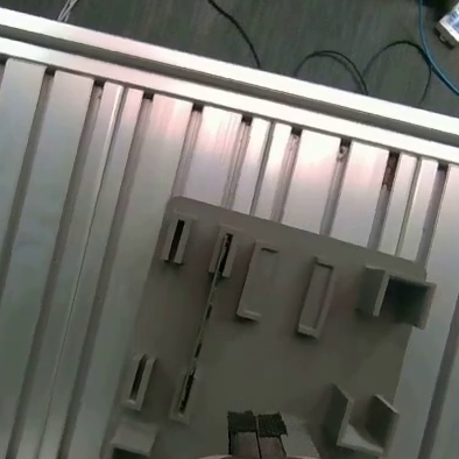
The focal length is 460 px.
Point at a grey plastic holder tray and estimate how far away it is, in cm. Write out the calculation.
Position in the image: (315, 312)
Edge pixels: (135, 333), (391, 403)
Apparent span = √((391 − 135)² + (403 − 333)²) = 265 px
True span ≈ 19.7 cm
Distance from the camera = focal length × true span ÷ apparent span = 460 × 19.7 ÷ 265 = 34.2 cm
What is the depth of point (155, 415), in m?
0.353
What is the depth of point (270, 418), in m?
0.153
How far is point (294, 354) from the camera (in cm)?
35.3
